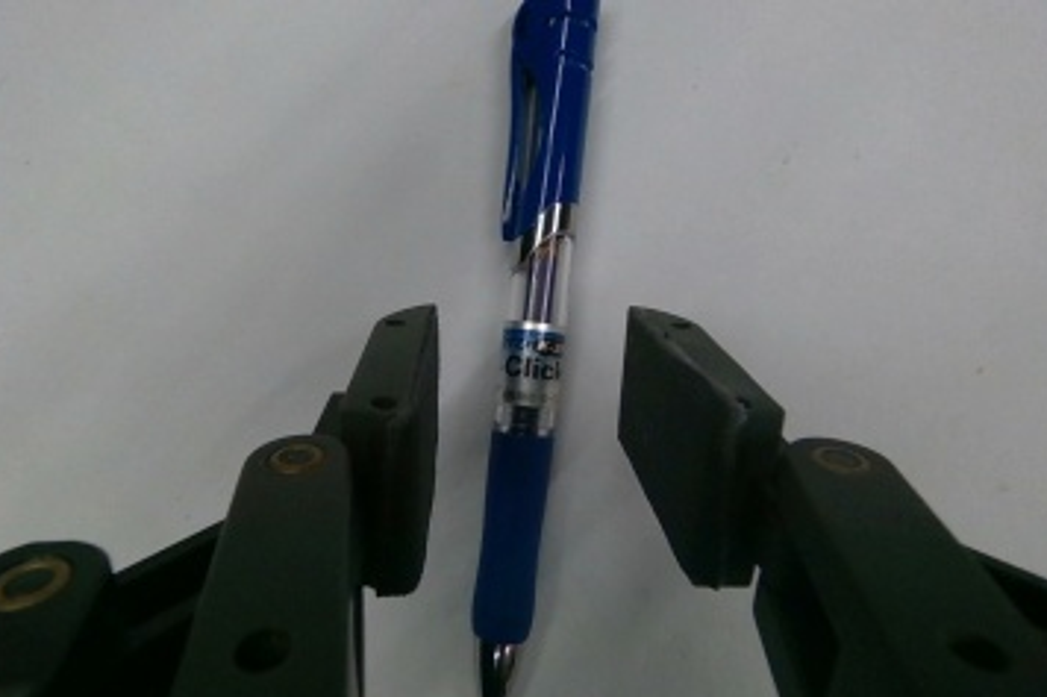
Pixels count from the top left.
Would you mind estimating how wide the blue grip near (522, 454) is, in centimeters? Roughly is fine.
1

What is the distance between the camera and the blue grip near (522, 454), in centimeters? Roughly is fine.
12

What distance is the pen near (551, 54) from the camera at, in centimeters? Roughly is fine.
12

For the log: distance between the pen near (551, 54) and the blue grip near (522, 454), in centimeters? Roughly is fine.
7

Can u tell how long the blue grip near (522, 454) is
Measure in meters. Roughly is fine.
0.04

